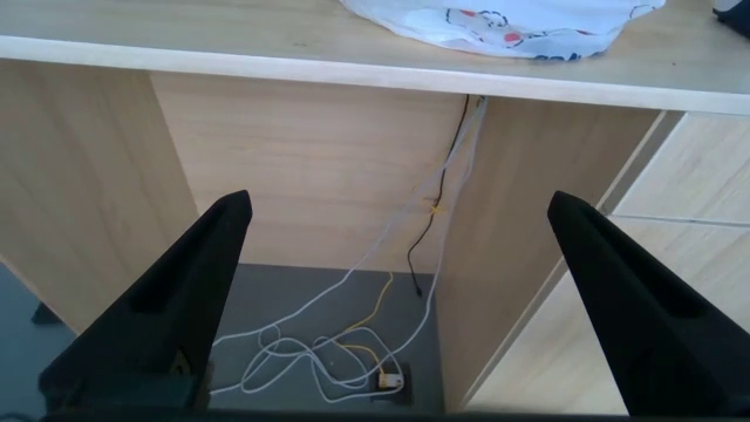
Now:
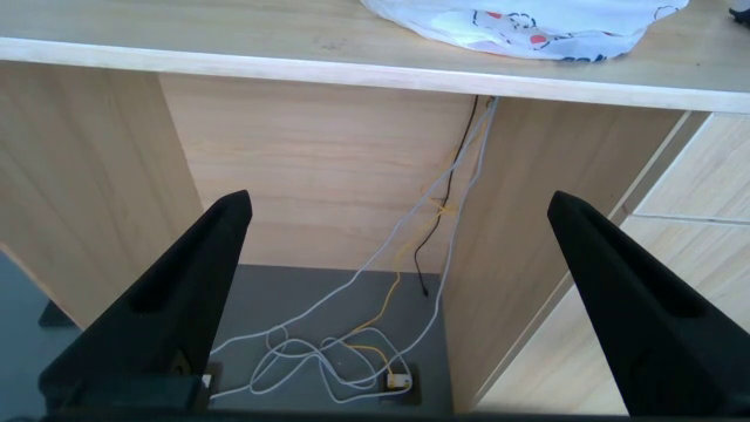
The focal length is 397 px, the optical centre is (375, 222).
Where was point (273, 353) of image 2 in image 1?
[265, 352]
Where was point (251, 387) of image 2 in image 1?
[242, 386]
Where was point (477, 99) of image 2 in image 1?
[468, 98]
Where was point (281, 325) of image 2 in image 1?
[274, 323]
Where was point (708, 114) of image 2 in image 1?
[682, 113]
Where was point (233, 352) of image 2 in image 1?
[225, 350]
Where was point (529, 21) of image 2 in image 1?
[501, 19]
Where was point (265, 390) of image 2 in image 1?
[256, 389]
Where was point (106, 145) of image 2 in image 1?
[94, 144]
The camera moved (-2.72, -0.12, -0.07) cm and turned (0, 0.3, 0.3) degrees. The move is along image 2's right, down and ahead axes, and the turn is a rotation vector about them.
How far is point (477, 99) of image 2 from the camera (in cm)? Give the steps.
Same point in image 1: (468, 98)
Lens distortion: small
Corrected for the turn = (468, 98) rotated by (0, -0.3, -0.3) degrees = (465, 98)
Parallax in x = 465 − 477 = -12 px
Pixels from centre = 465 − 375 = 90 px
Depth = (focal length × move right − pixels from centre × move ahead) ÷ parallax = (397 × (-2.72) − 90 × (-0.07)) ÷ (-12) = (-1079.84 − (-6.3)) ÷ (-12) = -1073.54 ÷ (-12) = 89.5 cm
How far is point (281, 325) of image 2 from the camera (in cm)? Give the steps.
Same point in image 1: (274, 323)
Lens distortion: small
Corrected for the turn = (274, 323) rotated by (0, -0.3, -0.3) degrees = (272, 324)
Parallax in x = 272 − 281 = -9 px, too small to triangulate
Depth ≈ 122.8 cm
